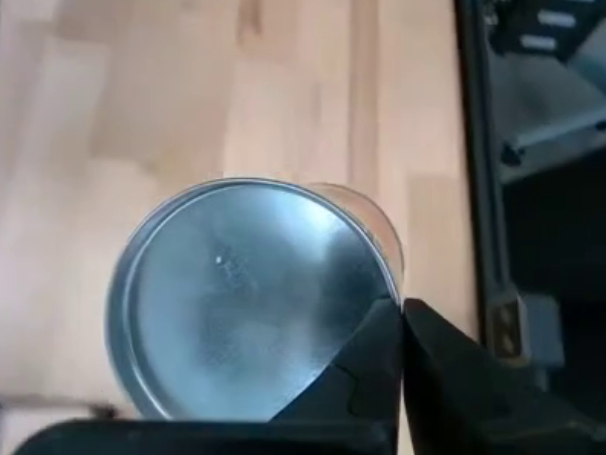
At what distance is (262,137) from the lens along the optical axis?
38.7cm

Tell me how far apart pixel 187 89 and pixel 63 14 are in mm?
118

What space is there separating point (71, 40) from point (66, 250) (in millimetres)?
172

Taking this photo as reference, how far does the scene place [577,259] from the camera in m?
0.51

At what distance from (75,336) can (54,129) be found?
0.15 m

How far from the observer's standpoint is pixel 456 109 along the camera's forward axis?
16.06 inches

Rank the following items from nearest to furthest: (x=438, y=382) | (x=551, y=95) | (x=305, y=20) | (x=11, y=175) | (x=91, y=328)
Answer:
(x=438, y=382), (x=91, y=328), (x=11, y=175), (x=305, y=20), (x=551, y=95)

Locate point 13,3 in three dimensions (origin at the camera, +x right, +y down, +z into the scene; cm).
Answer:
(-22.6, -17.5, 41.0)

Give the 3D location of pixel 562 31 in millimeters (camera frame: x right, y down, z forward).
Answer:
(331, -250, 601)

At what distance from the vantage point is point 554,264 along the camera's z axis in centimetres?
51.6

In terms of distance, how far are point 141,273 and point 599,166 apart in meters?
0.60

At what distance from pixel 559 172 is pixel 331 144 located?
35.9cm

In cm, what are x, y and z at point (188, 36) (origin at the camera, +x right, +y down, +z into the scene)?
(-9.1, -15.5, 41.2)

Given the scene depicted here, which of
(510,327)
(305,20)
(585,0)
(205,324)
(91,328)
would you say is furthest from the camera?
(585,0)

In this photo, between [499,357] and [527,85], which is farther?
[527,85]

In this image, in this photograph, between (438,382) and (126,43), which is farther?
(126,43)

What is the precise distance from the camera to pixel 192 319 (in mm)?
134

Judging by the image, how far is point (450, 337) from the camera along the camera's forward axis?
0.08m

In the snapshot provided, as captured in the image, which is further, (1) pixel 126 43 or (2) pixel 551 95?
(2) pixel 551 95

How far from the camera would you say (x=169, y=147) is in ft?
1.24

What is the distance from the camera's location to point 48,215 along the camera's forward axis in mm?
355

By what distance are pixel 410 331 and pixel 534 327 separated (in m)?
0.24

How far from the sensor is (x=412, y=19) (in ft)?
1.43
